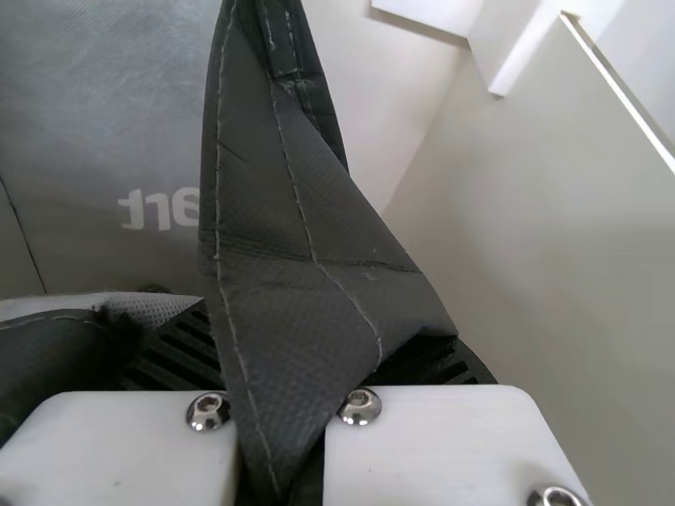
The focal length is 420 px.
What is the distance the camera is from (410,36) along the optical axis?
10.44 inches

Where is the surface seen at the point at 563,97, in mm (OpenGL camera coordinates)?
(99, 68, -181)

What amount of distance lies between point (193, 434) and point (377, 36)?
0.268 metres

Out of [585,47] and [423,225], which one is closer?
[585,47]

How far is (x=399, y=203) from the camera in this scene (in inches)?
13.91

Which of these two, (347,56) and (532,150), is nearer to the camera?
(532,150)

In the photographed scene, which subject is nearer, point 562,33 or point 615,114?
point 615,114

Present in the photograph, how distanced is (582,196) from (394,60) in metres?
0.166

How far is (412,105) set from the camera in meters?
0.302

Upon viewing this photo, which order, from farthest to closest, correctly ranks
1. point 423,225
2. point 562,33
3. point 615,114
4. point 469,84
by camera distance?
point 423,225 → point 469,84 → point 562,33 → point 615,114

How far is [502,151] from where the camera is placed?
0.220 m

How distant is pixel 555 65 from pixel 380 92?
0.134 m

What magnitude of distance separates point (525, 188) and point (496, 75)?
62 millimetres

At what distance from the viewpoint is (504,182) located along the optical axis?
218mm

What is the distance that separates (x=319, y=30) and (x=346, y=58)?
2.6 cm

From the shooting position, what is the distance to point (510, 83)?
0.214 metres

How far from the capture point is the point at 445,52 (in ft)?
0.880

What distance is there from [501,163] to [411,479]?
0.196m

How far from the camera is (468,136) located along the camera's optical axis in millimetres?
252

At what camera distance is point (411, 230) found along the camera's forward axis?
325 millimetres

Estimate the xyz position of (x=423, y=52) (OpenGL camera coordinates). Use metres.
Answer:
(0.056, 0.132, -0.271)

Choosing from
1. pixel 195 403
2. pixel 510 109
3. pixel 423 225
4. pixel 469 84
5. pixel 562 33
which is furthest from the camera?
pixel 423 225

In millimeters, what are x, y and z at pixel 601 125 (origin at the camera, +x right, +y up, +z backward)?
(104, 50, -161)
